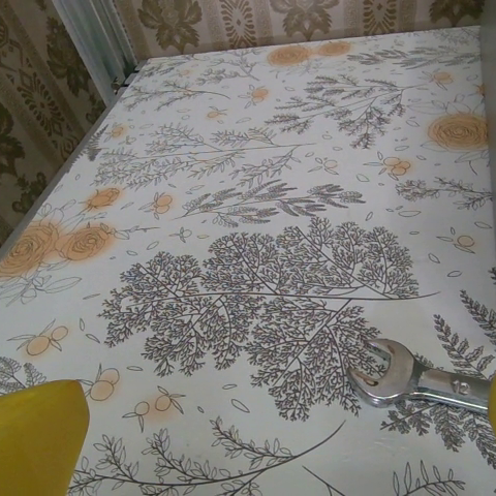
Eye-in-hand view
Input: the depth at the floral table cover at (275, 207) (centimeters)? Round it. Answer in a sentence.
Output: The camera's distance to the floral table cover comes out to 23 cm.
